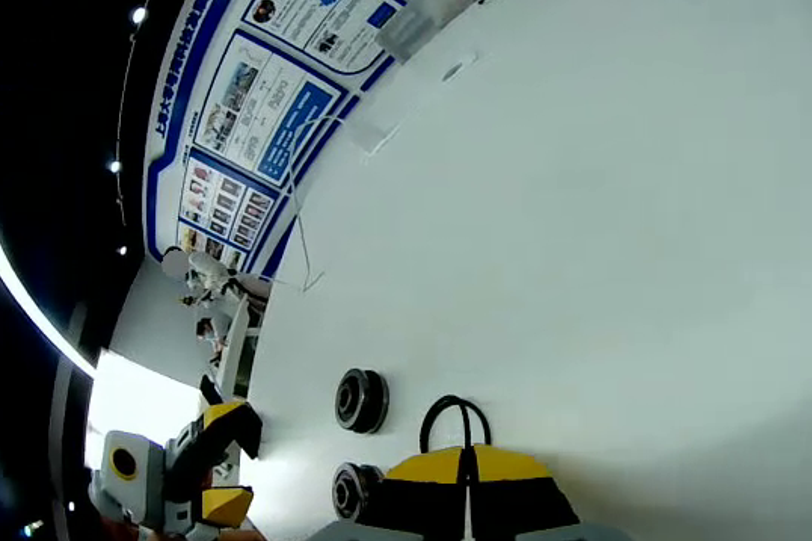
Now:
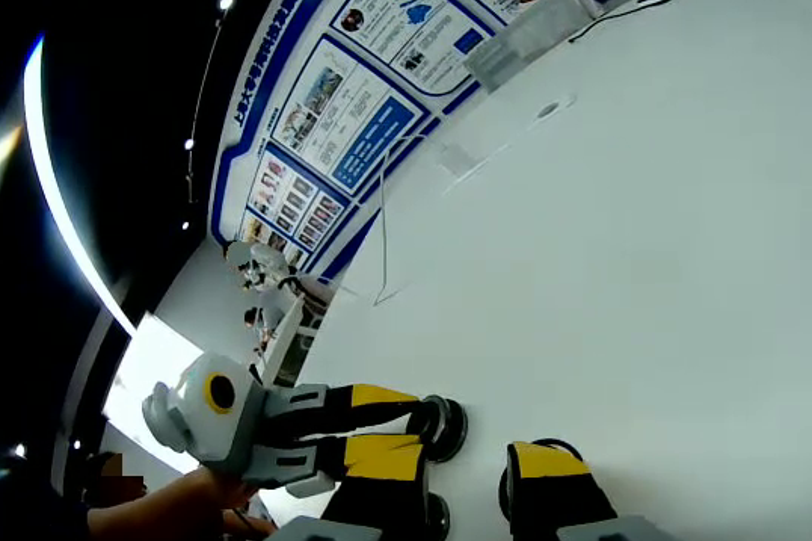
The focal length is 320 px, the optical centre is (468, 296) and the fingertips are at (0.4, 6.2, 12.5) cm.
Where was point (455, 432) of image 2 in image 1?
[376, 402]
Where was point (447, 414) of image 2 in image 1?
[365, 384]
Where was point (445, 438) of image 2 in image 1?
[367, 409]
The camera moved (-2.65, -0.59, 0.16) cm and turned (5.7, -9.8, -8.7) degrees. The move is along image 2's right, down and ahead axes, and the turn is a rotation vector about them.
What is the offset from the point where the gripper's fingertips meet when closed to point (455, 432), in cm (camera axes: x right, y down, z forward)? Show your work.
Same point in image 1: (376, 402)
Lens distortion: too large to triangulate
Depth: about 17.8 cm
Right of the camera: about -0.8 cm
Down from the camera: about 8.1 cm
From the fingertips = (right, down, depth) - fingertips = (-0.8, 8.1, 17.8) - (0.4, 6.2, 12.5) = (-1.2, 1.9, 5.3) cm
Would the fingertips close on that exact spot? no
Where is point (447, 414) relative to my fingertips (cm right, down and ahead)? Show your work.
Same point in image 1: (365, 384)
Lens distortion: too large to triangulate
Depth: about 18.2 cm
Right of the camera: about -1.2 cm
Down from the camera: about 7.0 cm
From the fingertips = (right, down, depth) - fingertips = (-1.2, 7.0, 18.2) - (0.4, 6.2, 12.5) = (-1.6, 0.8, 5.7) cm
Would the fingertips close on that exact spot? no
